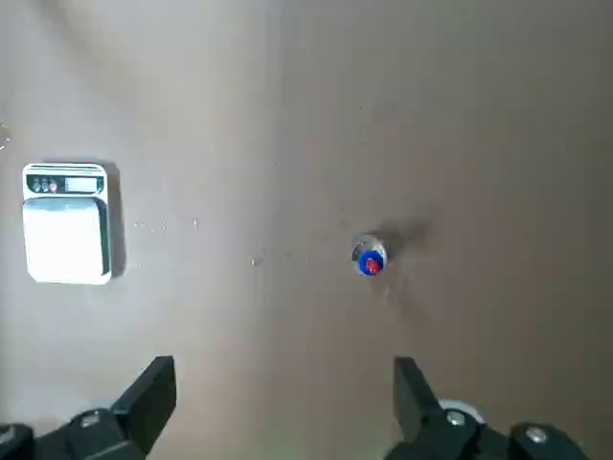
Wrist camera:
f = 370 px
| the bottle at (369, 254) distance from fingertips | 372 mm |
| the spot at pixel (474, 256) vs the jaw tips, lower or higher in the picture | higher |
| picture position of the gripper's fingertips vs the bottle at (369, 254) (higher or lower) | lower |
